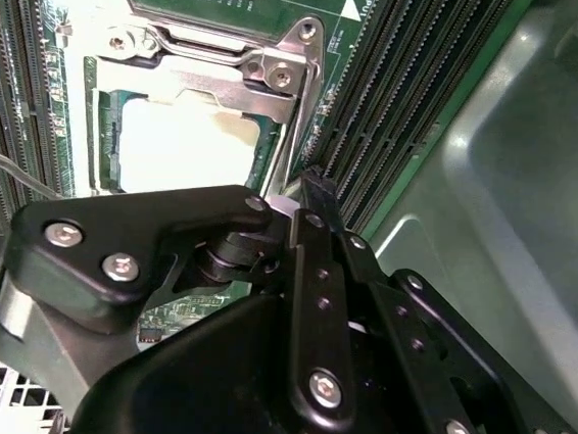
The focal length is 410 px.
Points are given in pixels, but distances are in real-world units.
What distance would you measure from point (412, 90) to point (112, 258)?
0.106 meters

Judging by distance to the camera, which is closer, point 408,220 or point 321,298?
point 321,298

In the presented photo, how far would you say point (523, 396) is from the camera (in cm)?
9.2

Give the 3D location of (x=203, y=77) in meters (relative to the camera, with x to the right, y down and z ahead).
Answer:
(-0.025, -0.041, 0.116)

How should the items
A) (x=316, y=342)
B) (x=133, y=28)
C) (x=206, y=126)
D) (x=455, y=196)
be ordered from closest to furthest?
(x=316, y=342) → (x=133, y=28) → (x=206, y=126) → (x=455, y=196)

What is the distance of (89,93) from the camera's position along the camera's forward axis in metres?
0.118

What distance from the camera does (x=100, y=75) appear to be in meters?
0.111

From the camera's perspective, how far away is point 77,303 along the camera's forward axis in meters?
0.068

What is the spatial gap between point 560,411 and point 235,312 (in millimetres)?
87

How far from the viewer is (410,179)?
16.6 centimetres

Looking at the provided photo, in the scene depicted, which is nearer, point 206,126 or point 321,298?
point 321,298

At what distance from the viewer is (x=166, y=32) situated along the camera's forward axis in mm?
107

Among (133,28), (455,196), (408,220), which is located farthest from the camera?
(408,220)

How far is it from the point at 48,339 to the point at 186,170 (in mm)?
79

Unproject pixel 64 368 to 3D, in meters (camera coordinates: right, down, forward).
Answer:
(-0.038, 0.025, 0.066)

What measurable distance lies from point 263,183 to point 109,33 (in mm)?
70

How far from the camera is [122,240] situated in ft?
0.258

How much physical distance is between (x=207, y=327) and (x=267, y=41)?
0.082m

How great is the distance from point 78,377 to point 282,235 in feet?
0.219

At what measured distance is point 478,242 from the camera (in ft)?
0.447

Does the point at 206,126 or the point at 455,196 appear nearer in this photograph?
the point at 206,126

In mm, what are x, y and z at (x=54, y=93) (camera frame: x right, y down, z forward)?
(-70, -37, 117)

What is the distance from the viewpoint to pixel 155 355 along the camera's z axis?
66mm
